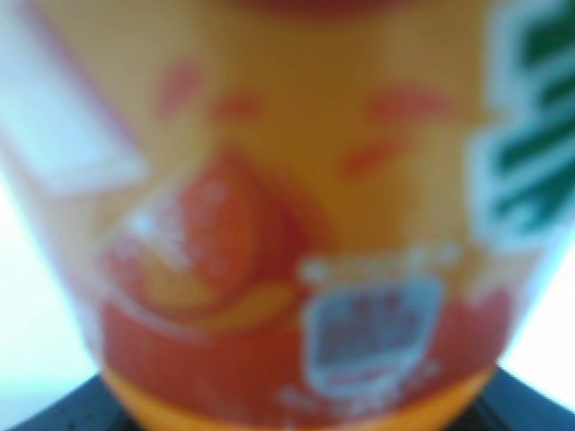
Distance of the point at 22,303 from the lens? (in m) 0.169 meters
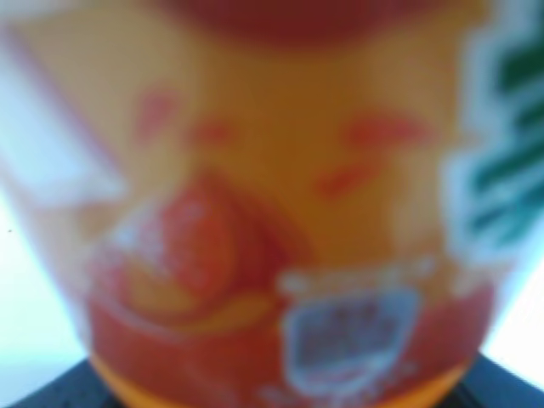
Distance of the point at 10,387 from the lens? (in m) 0.143 meters
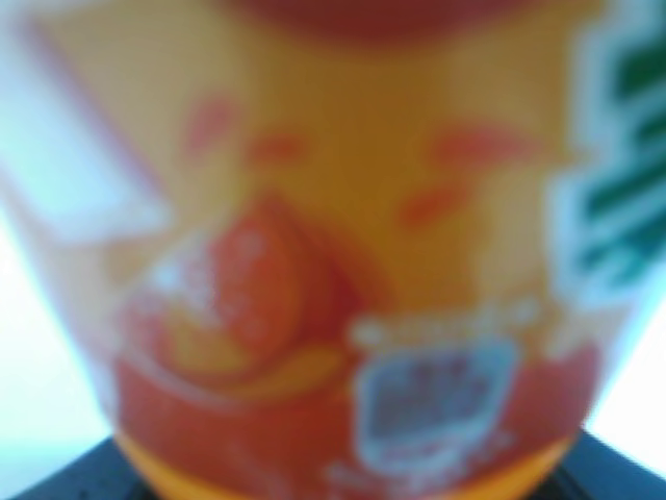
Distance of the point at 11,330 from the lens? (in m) 0.177 meters
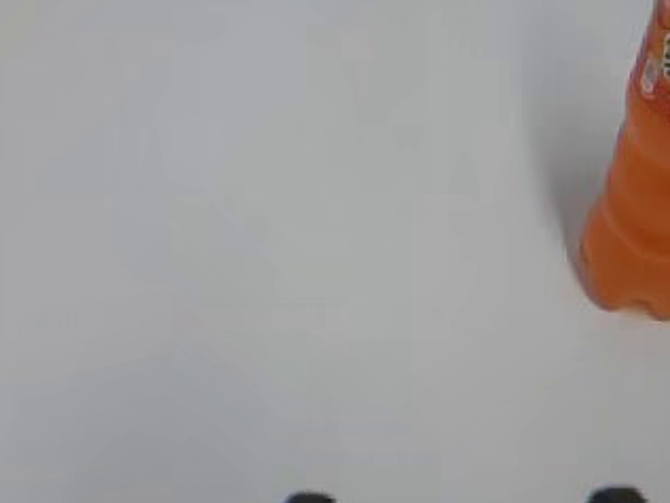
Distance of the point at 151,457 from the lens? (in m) 0.393 meters
